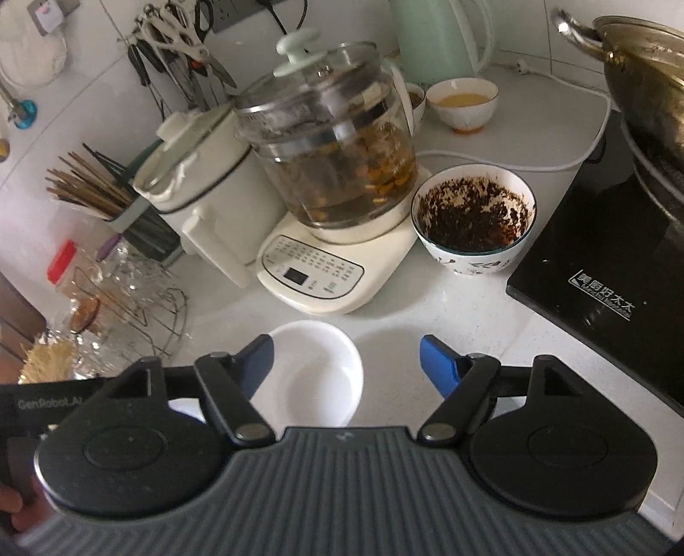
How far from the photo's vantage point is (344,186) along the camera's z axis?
27.4 centimetres

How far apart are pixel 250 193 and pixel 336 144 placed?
167 millimetres

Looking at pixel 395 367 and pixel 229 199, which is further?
pixel 229 199

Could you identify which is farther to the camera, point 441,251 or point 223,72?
point 223,72

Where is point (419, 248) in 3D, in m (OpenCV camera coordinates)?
(0.079, -0.018, 0.342)

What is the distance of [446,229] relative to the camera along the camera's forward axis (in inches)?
12.63

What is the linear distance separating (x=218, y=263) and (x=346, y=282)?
0.492 feet

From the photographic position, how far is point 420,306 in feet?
0.987

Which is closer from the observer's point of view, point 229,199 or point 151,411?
point 151,411

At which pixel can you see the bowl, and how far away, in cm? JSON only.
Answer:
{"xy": [319, 372], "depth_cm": 29.3}

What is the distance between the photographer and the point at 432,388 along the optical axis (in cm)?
24.9

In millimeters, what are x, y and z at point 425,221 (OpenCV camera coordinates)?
(78, -44, 310)

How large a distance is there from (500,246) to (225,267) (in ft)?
0.984

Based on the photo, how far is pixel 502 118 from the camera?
43.9 centimetres

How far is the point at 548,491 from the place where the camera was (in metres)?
0.035

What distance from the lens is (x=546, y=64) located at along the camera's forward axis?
469 millimetres

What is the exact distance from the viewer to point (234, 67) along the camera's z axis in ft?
1.622

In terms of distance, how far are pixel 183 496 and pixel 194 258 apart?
511 millimetres
